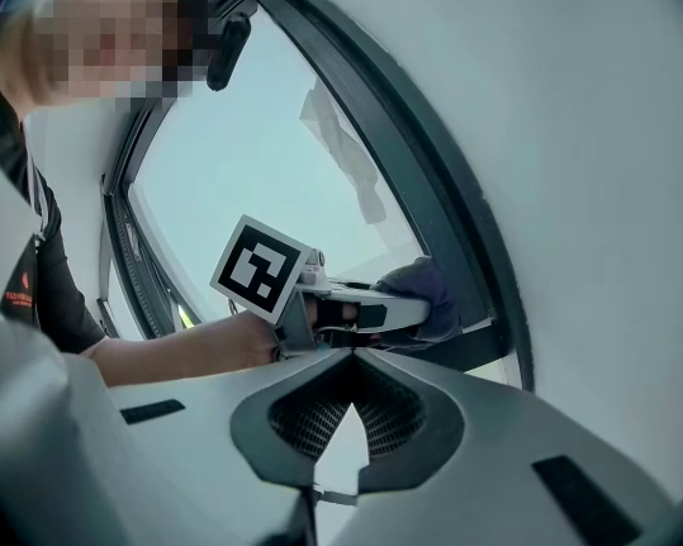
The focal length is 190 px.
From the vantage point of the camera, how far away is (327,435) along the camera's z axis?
0.299 ft

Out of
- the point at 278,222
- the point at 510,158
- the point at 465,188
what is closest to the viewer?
the point at 510,158

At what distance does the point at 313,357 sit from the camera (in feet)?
0.313

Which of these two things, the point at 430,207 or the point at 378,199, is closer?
the point at 430,207

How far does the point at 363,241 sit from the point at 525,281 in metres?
0.299

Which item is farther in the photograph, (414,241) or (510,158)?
(414,241)

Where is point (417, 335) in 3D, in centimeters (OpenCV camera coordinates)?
(7.5, 6.3, 17.8)

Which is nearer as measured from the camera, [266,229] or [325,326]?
[266,229]

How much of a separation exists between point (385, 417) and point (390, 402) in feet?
0.041

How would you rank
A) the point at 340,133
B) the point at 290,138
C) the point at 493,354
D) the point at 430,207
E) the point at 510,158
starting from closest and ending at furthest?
1. the point at 510,158
2. the point at 430,207
3. the point at 493,354
4. the point at 340,133
5. the point at 290,138

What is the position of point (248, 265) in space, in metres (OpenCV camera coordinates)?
(-0.071, -0.005, 0.141)

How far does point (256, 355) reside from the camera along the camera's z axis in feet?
0.557

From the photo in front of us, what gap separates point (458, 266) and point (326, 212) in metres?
0.287

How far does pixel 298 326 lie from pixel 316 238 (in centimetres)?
29.2

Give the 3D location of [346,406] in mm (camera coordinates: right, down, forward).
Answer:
(2, 80, 104)

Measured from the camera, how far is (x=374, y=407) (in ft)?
0.290

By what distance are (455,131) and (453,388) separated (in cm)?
16.7

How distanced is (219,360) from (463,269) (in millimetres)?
251

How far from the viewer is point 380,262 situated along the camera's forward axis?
0.395 metres

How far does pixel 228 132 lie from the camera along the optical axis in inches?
14.31

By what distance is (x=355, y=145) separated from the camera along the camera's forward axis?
262 millimetres

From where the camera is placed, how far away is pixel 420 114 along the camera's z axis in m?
0.117

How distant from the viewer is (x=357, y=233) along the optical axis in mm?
382
